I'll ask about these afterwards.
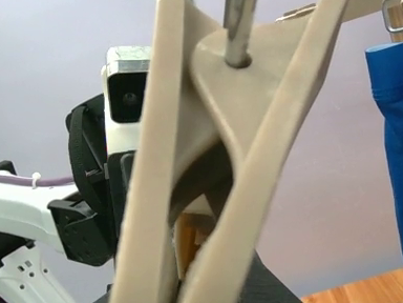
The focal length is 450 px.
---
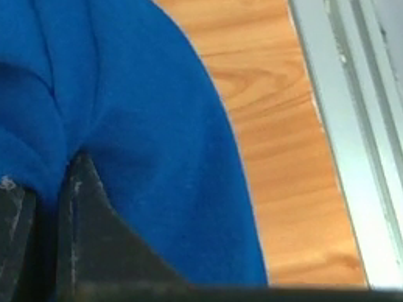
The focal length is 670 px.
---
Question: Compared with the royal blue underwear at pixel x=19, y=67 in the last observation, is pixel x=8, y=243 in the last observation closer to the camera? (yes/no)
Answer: Yes

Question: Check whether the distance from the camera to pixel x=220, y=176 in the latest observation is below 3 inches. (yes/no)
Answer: No

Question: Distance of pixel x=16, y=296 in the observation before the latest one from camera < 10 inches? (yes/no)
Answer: No

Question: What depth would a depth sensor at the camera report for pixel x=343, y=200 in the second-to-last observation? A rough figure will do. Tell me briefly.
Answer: Somewhere near 31 inches.

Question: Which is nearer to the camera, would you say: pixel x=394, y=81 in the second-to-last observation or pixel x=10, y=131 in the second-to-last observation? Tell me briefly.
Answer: Pixel x=394, y=81 in the second-to-last observation is the nearer one.

